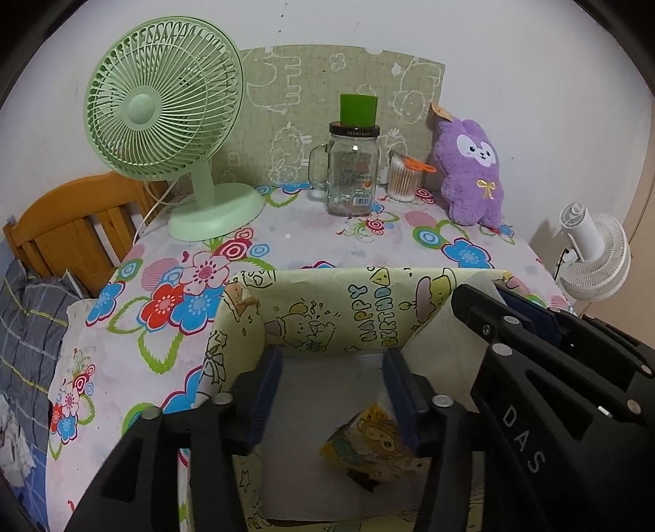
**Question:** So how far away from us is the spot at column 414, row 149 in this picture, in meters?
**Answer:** 0.434 meters

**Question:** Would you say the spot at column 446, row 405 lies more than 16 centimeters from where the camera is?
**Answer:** no

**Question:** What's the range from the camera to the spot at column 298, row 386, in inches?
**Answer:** 7.3 inches

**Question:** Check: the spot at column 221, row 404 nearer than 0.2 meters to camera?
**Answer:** yes

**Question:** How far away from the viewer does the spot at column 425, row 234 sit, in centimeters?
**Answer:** 35.5 centimeters

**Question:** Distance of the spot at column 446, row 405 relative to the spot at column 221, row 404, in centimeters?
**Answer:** 7.4 centimeters

